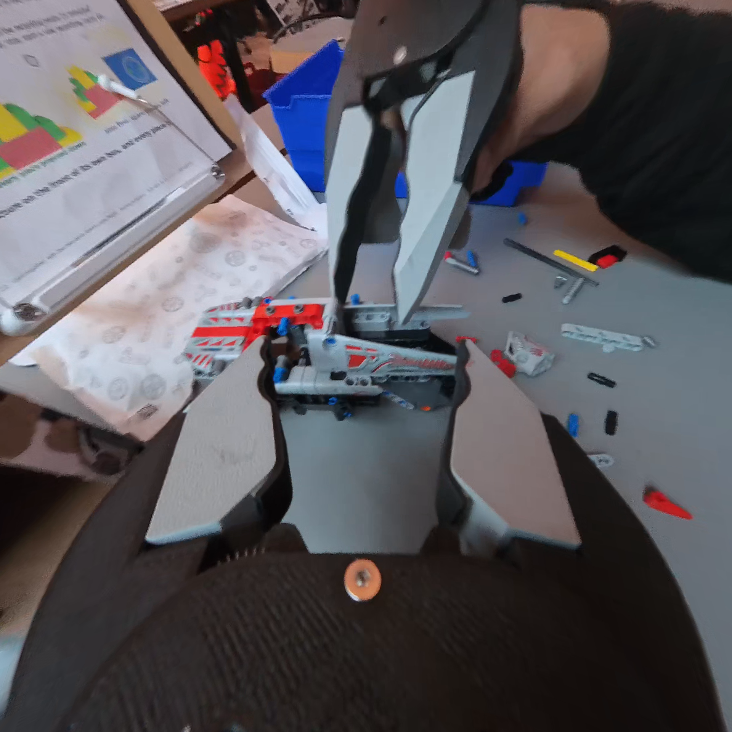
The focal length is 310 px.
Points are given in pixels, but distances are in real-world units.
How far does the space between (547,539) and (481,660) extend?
2.7cm

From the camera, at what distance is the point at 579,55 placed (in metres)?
0.158

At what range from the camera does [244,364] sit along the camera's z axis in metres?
0.109

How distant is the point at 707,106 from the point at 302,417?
30.8 centimetres

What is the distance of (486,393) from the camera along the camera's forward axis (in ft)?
0.315

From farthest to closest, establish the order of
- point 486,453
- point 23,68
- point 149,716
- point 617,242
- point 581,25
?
point 617,242 > point 23,68 > point 581,25 > point 486,453 > point 149,716

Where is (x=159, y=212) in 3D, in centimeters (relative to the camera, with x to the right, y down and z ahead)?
(-16.9, -12.6, 25.1)

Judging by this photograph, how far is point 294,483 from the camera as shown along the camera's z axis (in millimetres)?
201

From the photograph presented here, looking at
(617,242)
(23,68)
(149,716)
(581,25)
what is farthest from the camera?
(617,242)

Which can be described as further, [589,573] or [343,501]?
[343,501]

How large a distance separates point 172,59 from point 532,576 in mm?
437

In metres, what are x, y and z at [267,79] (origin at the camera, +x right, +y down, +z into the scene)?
(-0.678, -1.970, 2.111)

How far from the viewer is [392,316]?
17.6cm

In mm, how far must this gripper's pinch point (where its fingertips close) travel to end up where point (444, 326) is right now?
129

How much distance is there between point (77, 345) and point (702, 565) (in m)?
0.439

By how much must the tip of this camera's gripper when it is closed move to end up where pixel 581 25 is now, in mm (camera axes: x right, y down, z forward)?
(111, -160, 5)

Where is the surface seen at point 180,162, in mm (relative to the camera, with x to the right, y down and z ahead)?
(-167, -183, 276)

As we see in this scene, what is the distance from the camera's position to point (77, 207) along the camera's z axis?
22.6 centimetres

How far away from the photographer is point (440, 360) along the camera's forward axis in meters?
0.155

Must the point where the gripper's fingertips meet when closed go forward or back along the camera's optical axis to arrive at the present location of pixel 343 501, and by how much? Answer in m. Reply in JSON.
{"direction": "forward", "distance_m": 0.040}

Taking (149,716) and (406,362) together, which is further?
(406,362)

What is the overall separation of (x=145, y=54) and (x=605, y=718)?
439mm

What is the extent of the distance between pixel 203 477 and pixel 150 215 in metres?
0.266

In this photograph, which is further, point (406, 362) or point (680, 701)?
point (406, 362)

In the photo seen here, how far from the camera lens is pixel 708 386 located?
21.3 centimetres

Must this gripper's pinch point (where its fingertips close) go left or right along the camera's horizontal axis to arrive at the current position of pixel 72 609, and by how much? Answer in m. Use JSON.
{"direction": "left", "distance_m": 0.047}

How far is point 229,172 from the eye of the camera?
31.5 centimetres
